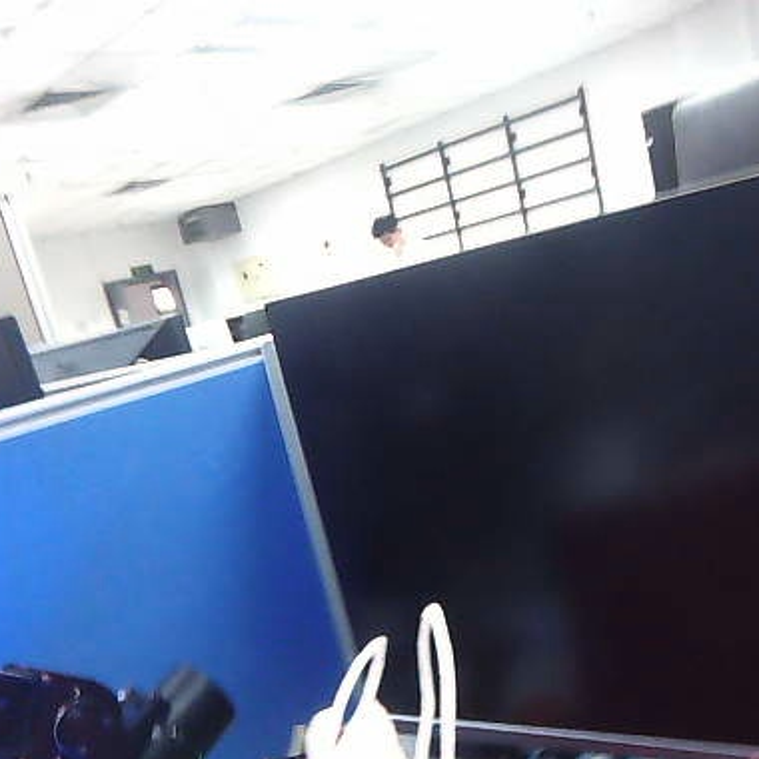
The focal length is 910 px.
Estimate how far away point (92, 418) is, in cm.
86.6
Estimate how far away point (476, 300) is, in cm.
59.2
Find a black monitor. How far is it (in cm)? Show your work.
Location: (668, 440)
Edges: (629, 210), (629, 750)
Size in the image = 750 - 210 = 540 px
Physical size ≈ 35.9 cm
Depth = focal length × physical size / size in the image = 910 × 35.9 / 540 = 60.5 cm
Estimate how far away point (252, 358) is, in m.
1.009
